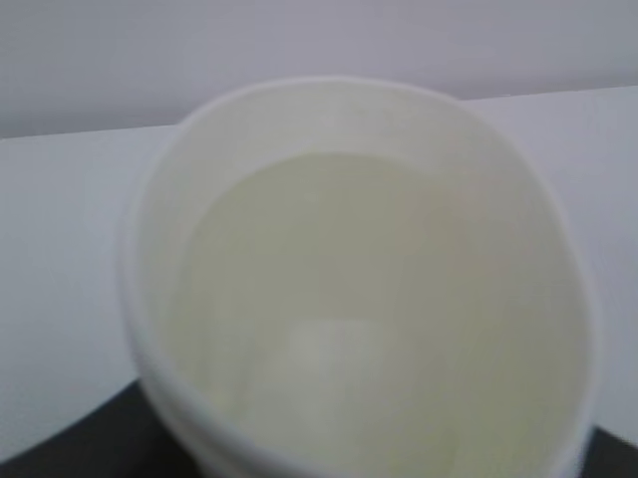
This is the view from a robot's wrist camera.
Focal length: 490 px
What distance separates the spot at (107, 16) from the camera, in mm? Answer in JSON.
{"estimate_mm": 296}
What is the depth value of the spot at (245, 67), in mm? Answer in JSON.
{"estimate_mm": 337}
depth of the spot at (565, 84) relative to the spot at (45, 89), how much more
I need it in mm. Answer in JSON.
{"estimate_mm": 95}
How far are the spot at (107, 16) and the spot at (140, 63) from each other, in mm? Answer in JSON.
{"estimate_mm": 33}
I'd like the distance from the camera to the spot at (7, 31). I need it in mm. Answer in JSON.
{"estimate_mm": 289}
